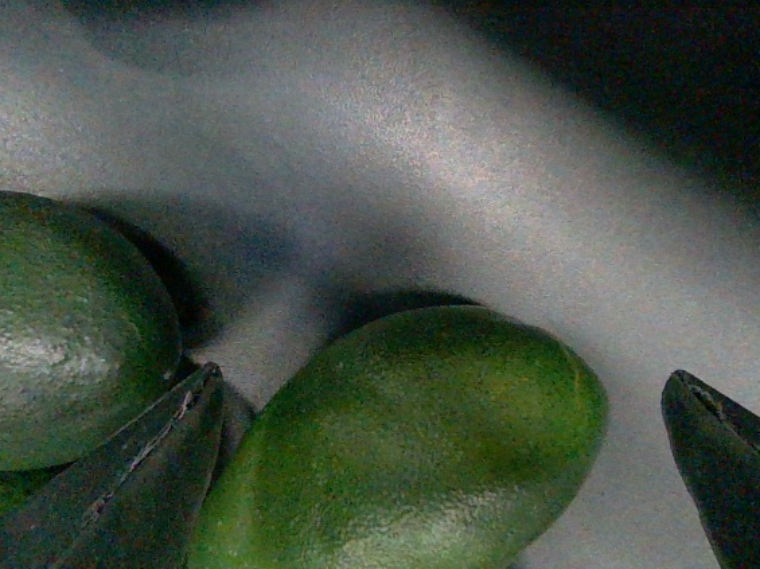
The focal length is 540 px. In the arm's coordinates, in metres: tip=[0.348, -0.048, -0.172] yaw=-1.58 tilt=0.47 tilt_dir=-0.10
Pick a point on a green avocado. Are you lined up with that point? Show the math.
Green avocado: pixel (435, 437)
Going straight down, the gripper lands at: (440, 386)
Error right in the image: about -0.002 m
Error up in the image: about -0.009 m
Image right, in the arm's axes = (cos(yaw), sin(yaw)) = (cos(-1.58), sin(-1.58)) = (-0.009, -1.000)
Image up, in the arm's axes = (-sin(yaw), cos(yaw)) = (1.000, -0.009)
Move = error right * image right + error up * image up = -0.002 * (-0.009, -1.000) + (-0.009) * (1.000, -0.009) = (-0.009, 0.002) m
New position = tip + move = (0.348, -0.048) + (-0.009, 0.002) = (0.339, -0.046) m
Length of the move = sqrt((-0.009)^2 + 0.002^2) = 0.009 m
Lined up (within 0.02 m)? 0.009 < 0.02, so yes
